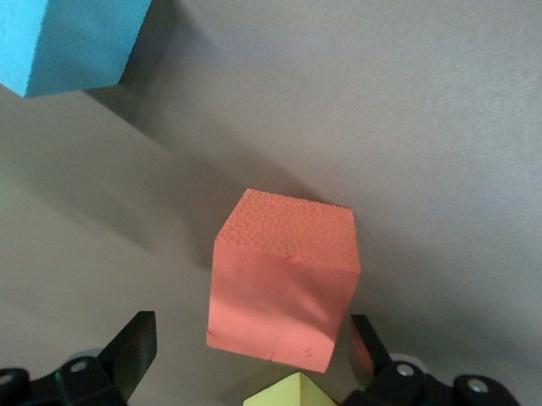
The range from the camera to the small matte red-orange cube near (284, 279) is 13.5cm.
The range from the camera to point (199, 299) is 22.5cm.
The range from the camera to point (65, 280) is 23.7cm.
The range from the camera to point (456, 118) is 15.2cm.
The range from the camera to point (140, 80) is 16.7cm.
